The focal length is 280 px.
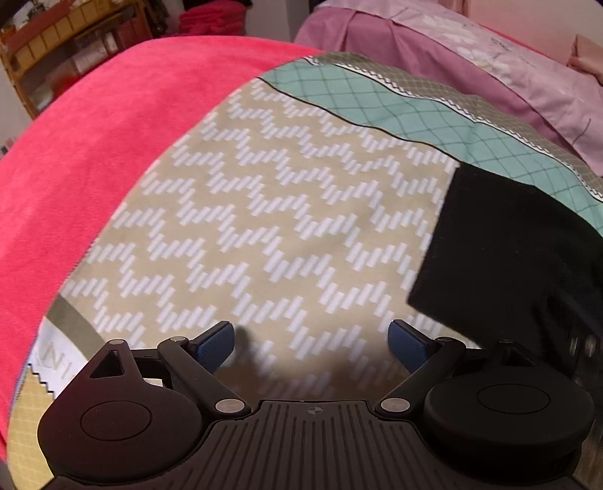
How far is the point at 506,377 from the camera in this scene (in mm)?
61

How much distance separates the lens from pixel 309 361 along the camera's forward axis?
161 mm

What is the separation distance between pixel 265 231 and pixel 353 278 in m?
0.07

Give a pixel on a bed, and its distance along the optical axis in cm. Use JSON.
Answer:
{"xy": [234, 211], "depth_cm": 20.4}

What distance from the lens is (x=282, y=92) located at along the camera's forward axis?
0.26m

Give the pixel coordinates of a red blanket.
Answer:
(75, 143)

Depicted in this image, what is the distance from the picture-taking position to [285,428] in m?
0.06

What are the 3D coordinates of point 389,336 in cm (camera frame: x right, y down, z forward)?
(4.1, 4.2, 14.0)

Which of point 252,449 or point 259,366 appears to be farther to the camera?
point 259,366

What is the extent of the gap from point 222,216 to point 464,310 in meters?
0.18

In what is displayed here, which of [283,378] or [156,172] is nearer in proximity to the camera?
[283,378]

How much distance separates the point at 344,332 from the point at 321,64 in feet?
1.00

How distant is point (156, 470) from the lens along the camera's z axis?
1.38 inches

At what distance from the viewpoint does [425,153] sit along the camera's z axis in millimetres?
225

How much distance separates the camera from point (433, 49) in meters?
0.53

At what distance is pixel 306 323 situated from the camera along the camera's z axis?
17.1 centimetres

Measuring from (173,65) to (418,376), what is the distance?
364 mm

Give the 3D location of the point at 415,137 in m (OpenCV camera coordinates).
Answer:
(0.096, -0.110, 0.235)

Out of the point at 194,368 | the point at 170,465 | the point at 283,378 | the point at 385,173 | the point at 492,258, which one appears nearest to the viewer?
the point at 170,465
